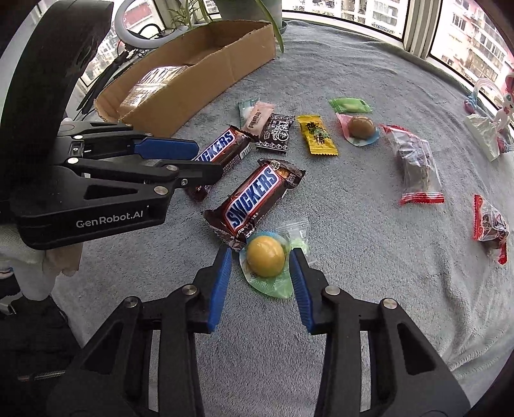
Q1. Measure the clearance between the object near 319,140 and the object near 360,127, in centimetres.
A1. 2.3 centimeters

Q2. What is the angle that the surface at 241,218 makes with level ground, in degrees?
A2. 29 deg

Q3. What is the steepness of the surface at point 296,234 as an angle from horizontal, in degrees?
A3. 5 deg

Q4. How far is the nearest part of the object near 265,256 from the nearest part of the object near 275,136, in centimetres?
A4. 8.1 centimeters

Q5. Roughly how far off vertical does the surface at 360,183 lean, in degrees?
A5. 90 deg

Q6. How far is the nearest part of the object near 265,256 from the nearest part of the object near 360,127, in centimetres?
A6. 12.6 centimeters

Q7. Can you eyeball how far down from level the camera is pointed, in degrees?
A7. 67 deg

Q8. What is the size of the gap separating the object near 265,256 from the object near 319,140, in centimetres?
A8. 8.4 centimeters

